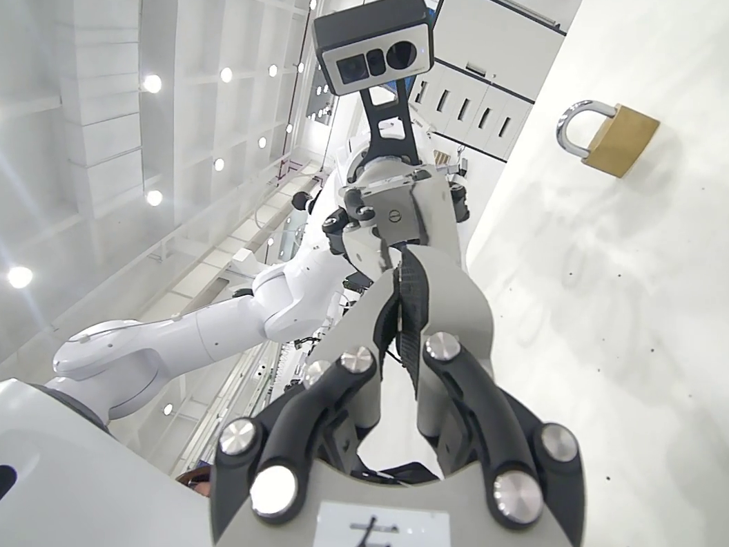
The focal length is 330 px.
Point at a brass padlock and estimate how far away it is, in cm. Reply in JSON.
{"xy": [626, 132], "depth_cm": 22.6}
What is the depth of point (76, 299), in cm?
357.5
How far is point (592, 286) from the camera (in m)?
0.24
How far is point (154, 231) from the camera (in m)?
4.45
